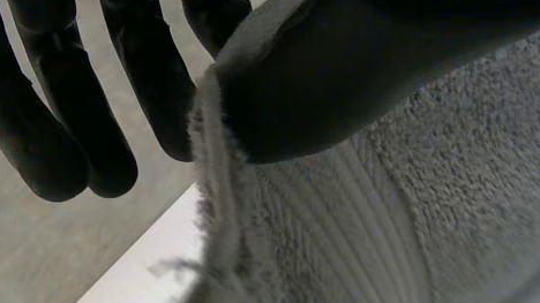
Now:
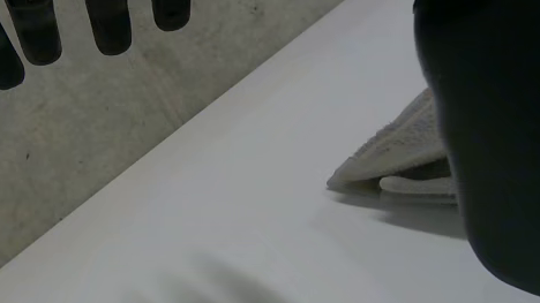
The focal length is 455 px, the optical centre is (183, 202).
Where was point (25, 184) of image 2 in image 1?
[105, 210]
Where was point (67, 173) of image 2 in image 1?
[139, 196]
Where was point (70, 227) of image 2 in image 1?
[152, 243]
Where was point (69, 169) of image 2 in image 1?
[140, 193]
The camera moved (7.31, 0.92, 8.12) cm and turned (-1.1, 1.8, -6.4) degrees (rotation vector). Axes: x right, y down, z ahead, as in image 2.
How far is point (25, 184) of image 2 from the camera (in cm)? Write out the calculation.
In image 1: (105, 210)
Lens distortion: small
Corrected for the turn = (105, 210) rotated by (1.1, -1.8, 6.4) degrees = (90, 192)
Disparity in x = 90 - 25 = 65 px
Pixels from centre = 90 - 183 = -93 px
Depth = (focal length * move right - pixels from centre * move ahead) / disparity = (455 * 7.31 - (-93) * 8.12) / 65 = (3326.05 - (-755.16)) / 65 = 4081.21 / 65 = 62.8 cm
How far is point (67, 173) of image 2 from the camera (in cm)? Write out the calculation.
In image 1: (139, 196)
Lens distortion: small
Corrected for the turn = (139, 196) rotated by (1.1, -1.8, 6.4) degrees = (126, 182)
Disparity in x = 126 - 67 = 59 px
Pixels from centre = 126 - 183 = -57 px
Depth = (focal length * move right - pixels from centre * move ahead) / disparity = (455 * 7.31 - (-57) * 8.12) / 59 = (3326.05 - (-462.84)) / 59 = 3788.89 / 59 = 64.2 cm
